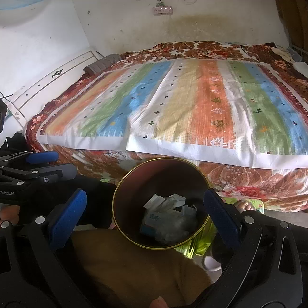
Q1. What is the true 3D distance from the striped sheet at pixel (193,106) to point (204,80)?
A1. about 24.5 centimeters

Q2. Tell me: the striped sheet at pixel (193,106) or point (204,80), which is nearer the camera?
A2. the striped sheet at pixel (193,106)

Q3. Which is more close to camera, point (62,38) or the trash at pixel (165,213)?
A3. the trash at pixel (165,213)

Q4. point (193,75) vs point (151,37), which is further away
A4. point (151,37)

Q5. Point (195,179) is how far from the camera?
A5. about 39.5 centimeters

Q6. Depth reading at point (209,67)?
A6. about 68.2 centimeters

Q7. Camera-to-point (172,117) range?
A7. about 41.5 centimeters

